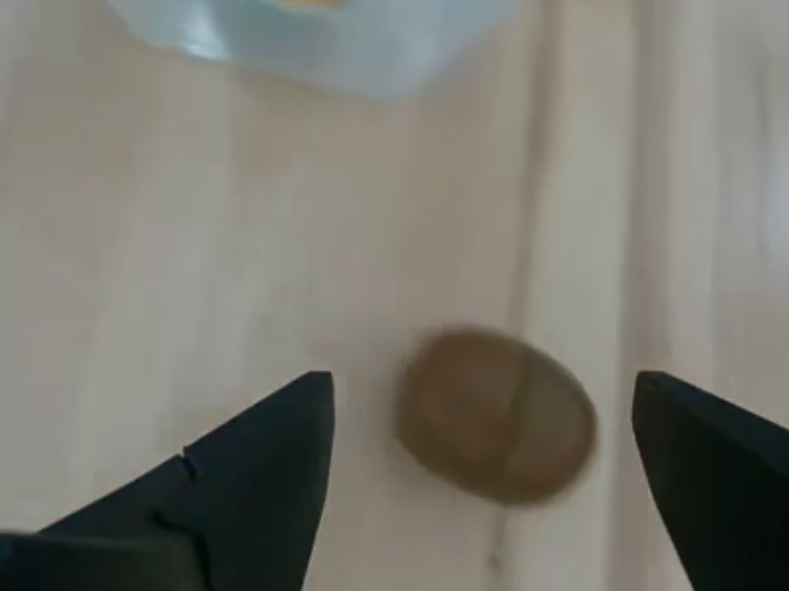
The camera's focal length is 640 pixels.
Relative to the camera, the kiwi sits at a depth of 191mm.
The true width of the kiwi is 68mm.
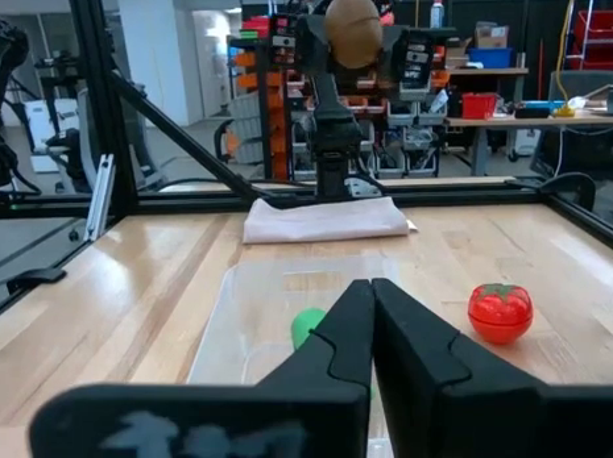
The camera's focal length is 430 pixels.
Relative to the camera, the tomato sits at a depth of 359mm.
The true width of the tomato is 52mm.
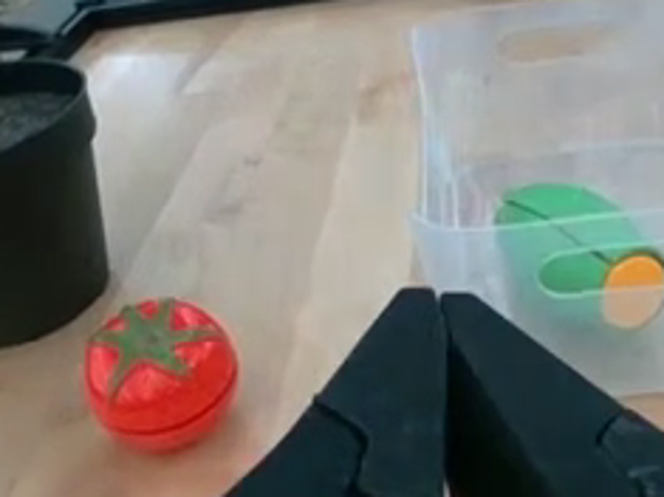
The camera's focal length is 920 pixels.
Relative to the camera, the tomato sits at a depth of 319mm.
